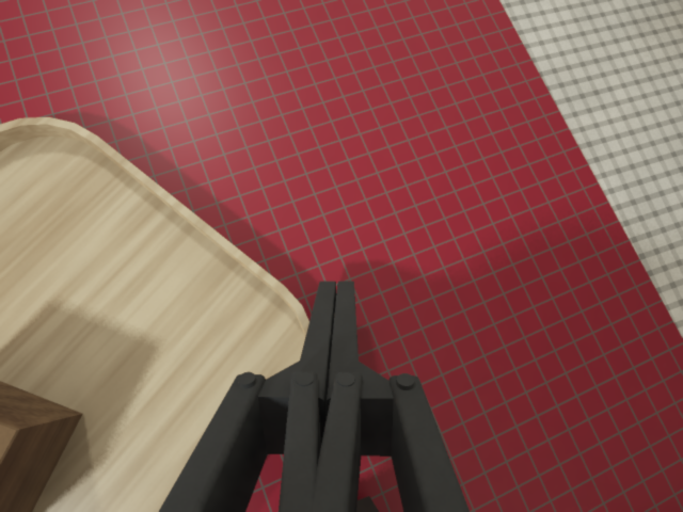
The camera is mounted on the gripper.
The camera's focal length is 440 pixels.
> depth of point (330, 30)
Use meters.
0.206 m
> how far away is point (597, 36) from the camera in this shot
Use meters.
0.227 m
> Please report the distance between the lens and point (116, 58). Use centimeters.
19.0 cm
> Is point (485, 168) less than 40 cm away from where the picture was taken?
yep
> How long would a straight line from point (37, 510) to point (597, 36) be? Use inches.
12.3 in
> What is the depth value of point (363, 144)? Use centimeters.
19.4 cm
